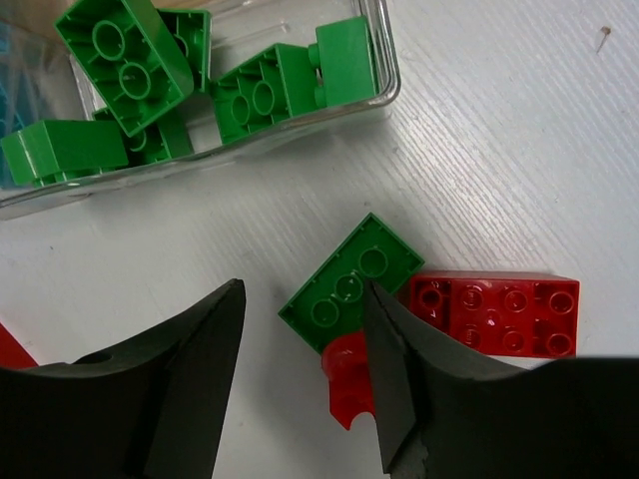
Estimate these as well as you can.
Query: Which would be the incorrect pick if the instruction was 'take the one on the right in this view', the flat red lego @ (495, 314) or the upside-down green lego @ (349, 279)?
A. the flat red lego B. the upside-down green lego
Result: B
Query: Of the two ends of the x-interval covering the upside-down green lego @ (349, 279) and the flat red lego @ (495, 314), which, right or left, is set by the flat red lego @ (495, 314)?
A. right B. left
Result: A
